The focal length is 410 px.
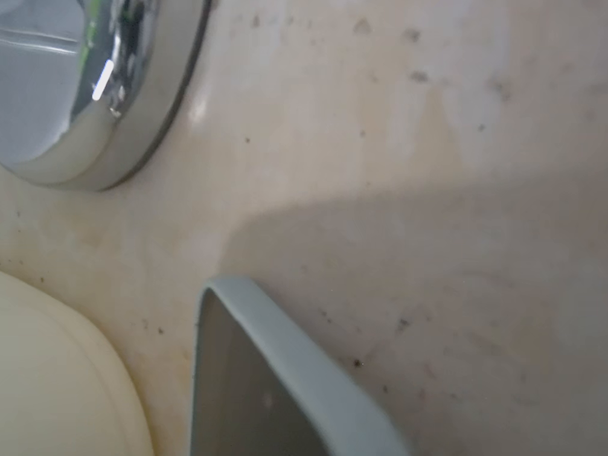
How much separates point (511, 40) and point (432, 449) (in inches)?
2.74

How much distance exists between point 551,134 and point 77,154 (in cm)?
11.4

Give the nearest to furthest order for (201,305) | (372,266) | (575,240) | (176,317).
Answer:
(575,240) < (372,266) < (201,305) < (176,317)

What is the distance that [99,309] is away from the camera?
0.157 metres

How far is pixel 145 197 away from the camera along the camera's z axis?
0.421ft

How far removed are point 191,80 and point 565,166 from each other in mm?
86

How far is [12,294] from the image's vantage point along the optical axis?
14.0 centimetres

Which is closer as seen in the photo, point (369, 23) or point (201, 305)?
point (369, 23)

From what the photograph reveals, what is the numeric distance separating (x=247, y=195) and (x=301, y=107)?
0.025 meters

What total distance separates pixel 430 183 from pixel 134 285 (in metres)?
0.108

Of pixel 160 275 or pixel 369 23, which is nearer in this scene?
pixel 369 23

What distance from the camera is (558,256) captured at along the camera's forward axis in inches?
2.56

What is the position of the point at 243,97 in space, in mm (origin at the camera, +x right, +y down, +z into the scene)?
(-15, -28, 100)

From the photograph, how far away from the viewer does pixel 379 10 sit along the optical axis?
78 millimetres

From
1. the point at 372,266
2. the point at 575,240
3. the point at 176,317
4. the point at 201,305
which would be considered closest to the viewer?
the point at 575,240

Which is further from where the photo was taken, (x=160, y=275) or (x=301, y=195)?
(x=160, y=275)

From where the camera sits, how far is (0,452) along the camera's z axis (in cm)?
9.1

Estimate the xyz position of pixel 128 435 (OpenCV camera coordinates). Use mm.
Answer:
(-57, 62, 123)

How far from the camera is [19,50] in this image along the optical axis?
0.404 ft

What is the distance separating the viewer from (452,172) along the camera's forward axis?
0.240 feet

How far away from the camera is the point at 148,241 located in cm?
13.1

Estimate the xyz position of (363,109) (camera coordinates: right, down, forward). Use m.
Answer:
(0.011, -0.021, 0.082)

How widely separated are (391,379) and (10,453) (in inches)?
3.71
